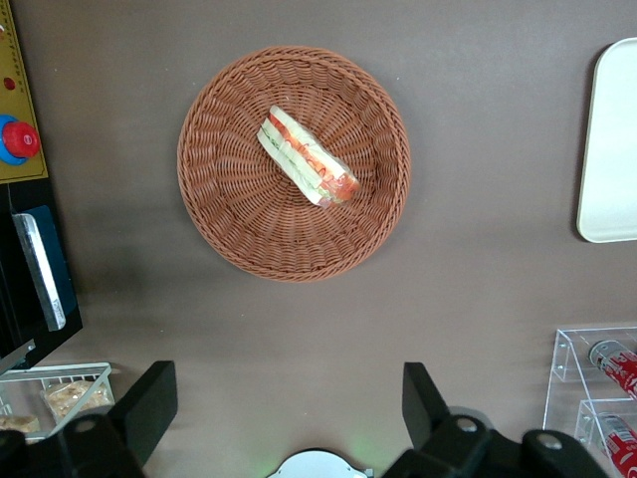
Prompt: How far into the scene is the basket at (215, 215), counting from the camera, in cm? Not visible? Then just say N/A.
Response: 52.7 cm

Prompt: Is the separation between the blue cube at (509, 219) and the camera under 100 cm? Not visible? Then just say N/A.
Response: N/A

